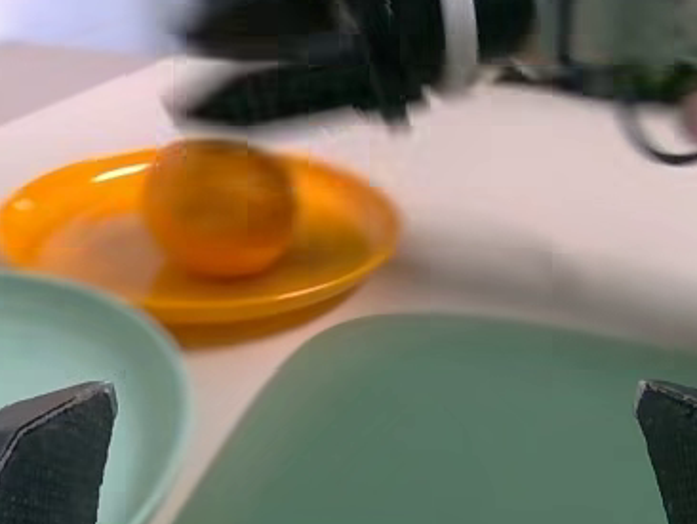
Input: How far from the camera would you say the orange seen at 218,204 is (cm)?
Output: 32.1
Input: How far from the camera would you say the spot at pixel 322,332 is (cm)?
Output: 31.6
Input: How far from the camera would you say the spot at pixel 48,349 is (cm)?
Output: 27.9
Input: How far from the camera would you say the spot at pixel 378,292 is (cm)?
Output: 35.1
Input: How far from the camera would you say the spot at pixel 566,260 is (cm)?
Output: 39.9
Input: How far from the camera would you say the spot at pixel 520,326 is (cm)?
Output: 33.1
